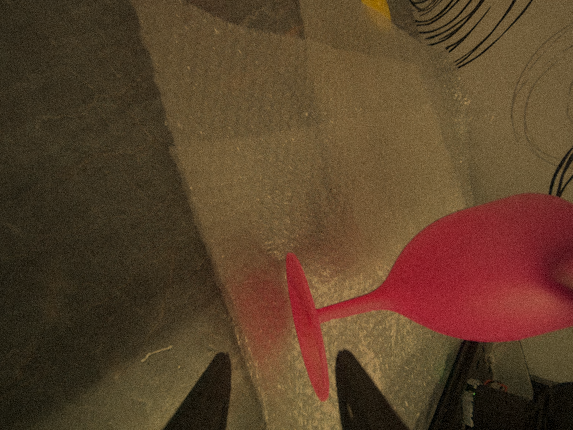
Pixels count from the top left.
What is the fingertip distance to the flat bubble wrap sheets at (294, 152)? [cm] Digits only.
14.3
